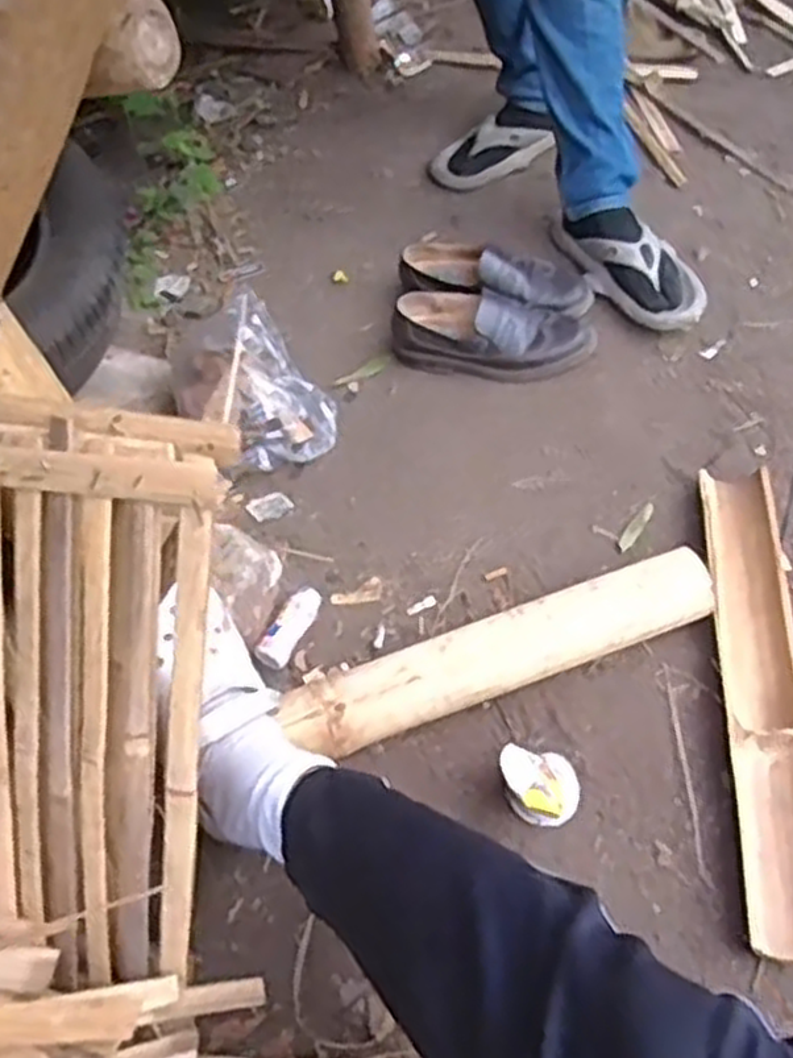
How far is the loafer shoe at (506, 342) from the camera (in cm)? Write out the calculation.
Opposite edges: (391, 322), (594, 350)
Actual span parallel to the image plane: about 27.7 cm
Span in the image = sqrt((594 - 391)^2 + (350 - 322)^2) = 205 px
Focal length: about 950 px
Depth = focal length * actual span / span in the image = 950 * 27.7 / 205 = 128.4 cm
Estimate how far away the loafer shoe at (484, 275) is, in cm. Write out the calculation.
Opposite edges: (399, 260), (593, 291)
Actual span parallel to the image plane: about 27.5 cm
Span in the image = sqrt((593 - 399)^2 + (291 - 260)^2) = 196 px
Depth = focal length * actual span / span in the image = 950 * 27.5 / 196 = 133.3 cm
